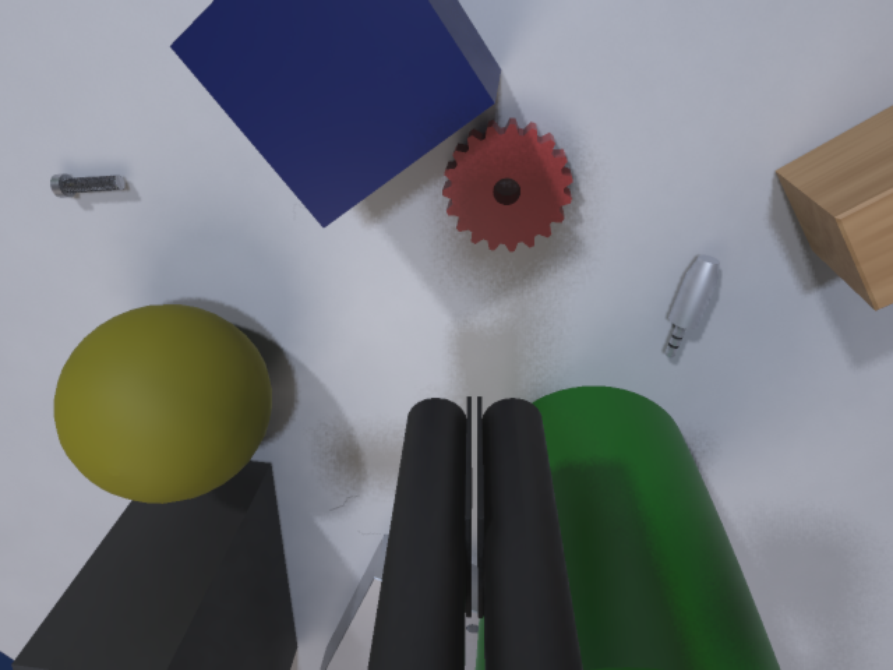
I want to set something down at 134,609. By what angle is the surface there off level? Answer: Approximately 90 deg
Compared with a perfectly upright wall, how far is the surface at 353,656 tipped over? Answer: Approximately 90 deg
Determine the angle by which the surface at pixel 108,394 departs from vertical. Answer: Approximately 50 deg
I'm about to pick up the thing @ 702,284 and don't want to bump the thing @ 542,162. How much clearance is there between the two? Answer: Approximately 0.045 m
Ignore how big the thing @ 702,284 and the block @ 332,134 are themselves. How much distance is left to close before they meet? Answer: Approximately 0.083 m
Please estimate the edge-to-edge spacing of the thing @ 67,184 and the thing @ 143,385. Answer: Approximately 0.039 m
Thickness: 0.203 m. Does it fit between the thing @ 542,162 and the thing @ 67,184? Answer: Nope
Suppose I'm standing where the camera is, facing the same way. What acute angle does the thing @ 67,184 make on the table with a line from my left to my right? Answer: Approximately 5 deg
